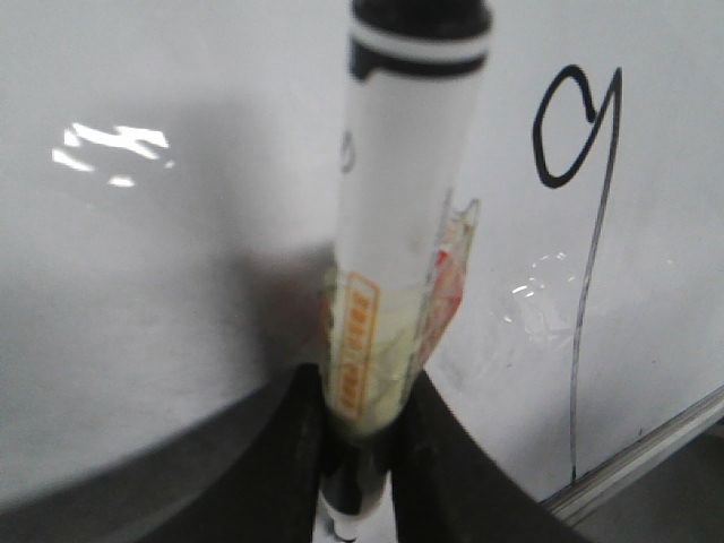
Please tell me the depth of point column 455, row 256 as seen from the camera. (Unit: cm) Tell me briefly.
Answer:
That's 13.3 centimeters.
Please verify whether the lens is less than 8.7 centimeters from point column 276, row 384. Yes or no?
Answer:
No
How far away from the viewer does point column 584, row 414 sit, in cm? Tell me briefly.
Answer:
I'd say 21.8 centimeters.
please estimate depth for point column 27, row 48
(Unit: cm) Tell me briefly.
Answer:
7.8 centimeters, roughly.
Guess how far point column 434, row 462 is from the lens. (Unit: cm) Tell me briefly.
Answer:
Approximately 7.9 centimeters.
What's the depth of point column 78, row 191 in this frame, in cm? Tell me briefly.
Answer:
The depth is 8.6 centimeters.
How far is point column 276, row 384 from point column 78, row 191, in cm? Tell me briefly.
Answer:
Straight line: 5.5 centimeters.
